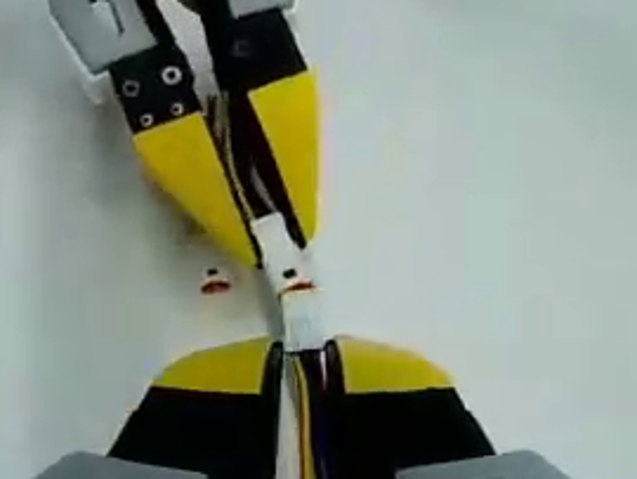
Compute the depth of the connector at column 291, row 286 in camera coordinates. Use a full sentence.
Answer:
In this image, the depth of the connector at column 291, row 286 is roughly 14.7 centimeters.
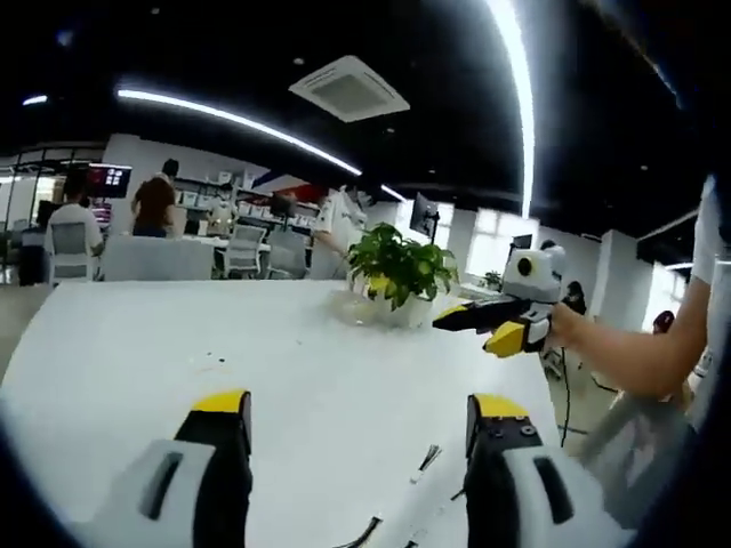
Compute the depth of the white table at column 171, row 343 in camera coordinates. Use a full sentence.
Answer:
In this image, the depth of the white table at column 171, row 343 is roughly 35.6 centimeters.
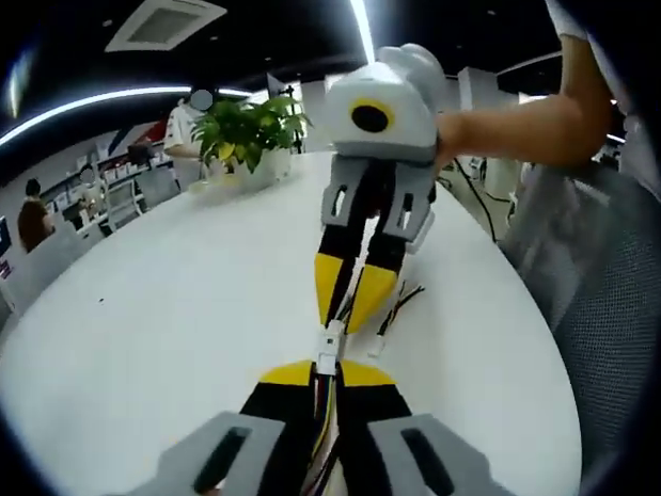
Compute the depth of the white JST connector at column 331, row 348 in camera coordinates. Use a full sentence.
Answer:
In this image, the depth of the white JST connector at column 331, row 348 is roughly 12.9 centimeters.
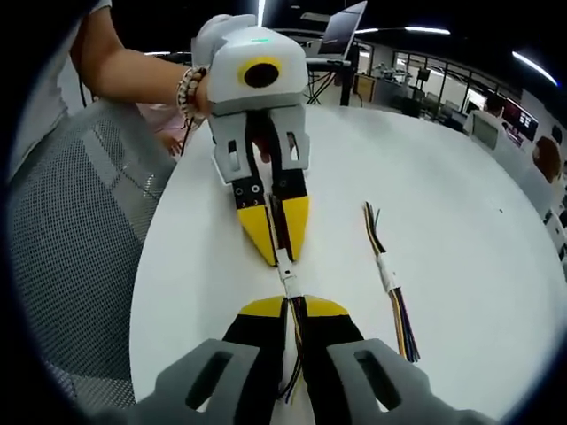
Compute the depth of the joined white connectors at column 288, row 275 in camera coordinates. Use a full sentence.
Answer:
In this image, the depth of the joined white connectors at column 288, row 275 is roughly 14.1 centimeters.
